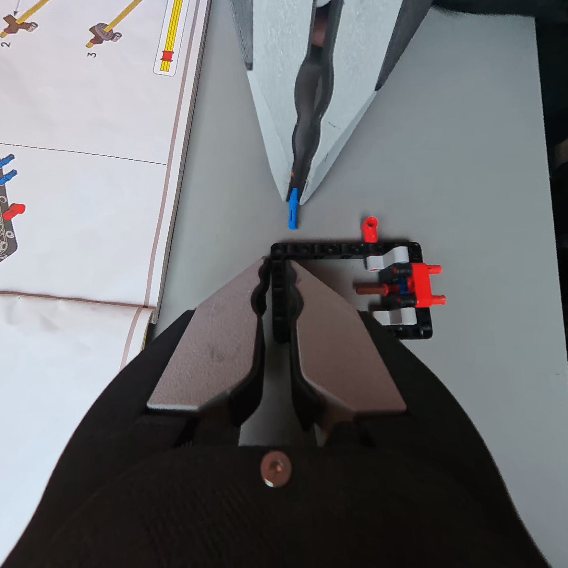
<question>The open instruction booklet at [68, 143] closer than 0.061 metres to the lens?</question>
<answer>Nope.</answer>
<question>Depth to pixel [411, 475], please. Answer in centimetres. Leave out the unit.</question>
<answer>4.9</answer>
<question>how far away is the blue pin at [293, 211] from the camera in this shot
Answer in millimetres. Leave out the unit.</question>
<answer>154</answer>
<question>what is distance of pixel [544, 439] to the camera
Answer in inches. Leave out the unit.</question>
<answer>5.9</answer>
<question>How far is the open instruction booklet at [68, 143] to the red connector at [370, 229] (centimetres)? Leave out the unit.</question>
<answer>18.3</answer>
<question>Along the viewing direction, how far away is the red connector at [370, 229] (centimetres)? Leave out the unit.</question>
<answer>15.6</answer>
